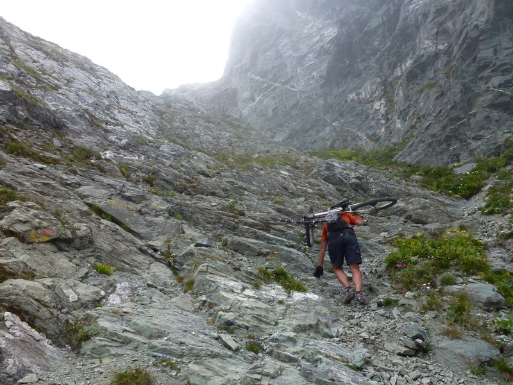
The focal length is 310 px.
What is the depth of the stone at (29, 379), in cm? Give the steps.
Edges: (17, 381), (38, 379)
True size ≈ 32.1 cm
Size in pixels = sqrt((38 - 17)^2 + (381 - 379)^2) = 21 px
Distance = focal length * true size / size in pixels = 310 * 32.1 / 21 = 473.9 cm
